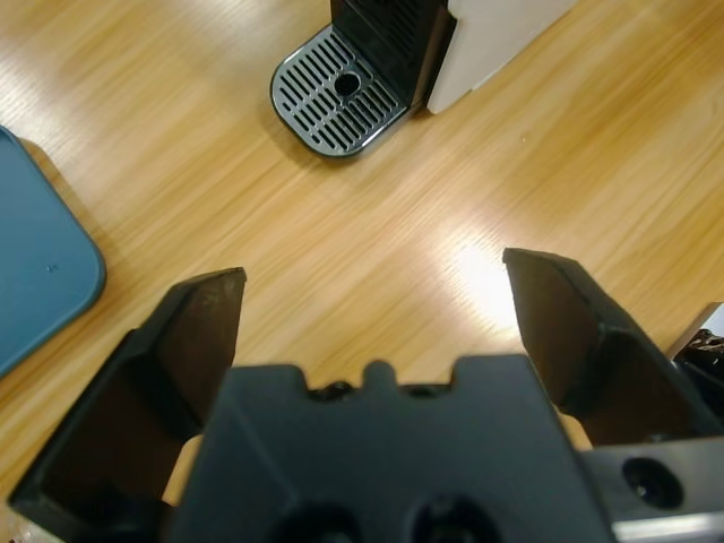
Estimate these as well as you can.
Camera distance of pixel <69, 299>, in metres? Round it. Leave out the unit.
0.24
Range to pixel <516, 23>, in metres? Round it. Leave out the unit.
0.22
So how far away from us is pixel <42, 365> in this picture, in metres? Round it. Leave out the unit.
0.24
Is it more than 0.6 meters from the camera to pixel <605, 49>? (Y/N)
N
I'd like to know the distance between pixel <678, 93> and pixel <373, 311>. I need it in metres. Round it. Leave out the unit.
0.33
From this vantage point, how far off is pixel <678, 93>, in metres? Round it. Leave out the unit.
0.29
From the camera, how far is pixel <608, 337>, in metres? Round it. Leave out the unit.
0.07
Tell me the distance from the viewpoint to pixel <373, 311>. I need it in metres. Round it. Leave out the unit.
0.26
